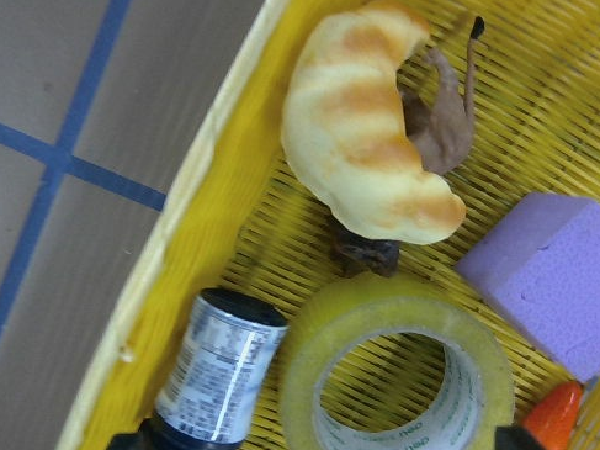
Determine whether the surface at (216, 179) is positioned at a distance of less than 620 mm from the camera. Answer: yes
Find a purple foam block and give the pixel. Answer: (562, 279)
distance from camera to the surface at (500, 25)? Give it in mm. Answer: 288 mm
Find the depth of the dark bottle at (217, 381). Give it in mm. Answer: 264 mm
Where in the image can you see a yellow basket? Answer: (208, 173)
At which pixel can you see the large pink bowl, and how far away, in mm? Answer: no large pink bowl visible
